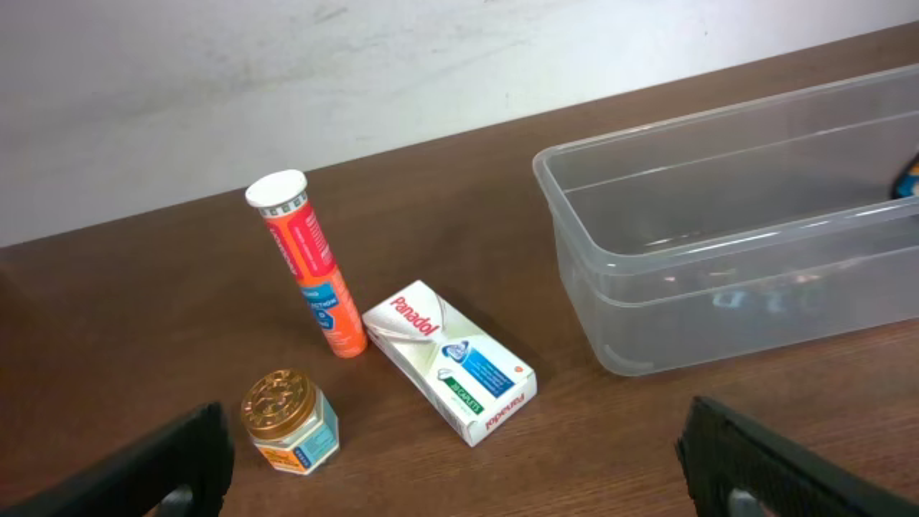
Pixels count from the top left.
Moving the white Panadol box near x=474, y=379 horizontally to reach the little gold-lidded jar: right or left? Left.
Left or right: which way does the white Panadol box near x=474, y=379 travel to reach the slim orange tube in this shot? Left.
Toward the slim orange tube, does the little gold-lidded jar need to move up or down in the image? Up.
The slim orange tube remains still. In the picture, must the white Panadol box near x=474, y=379 travel down or up to get to it? Up.
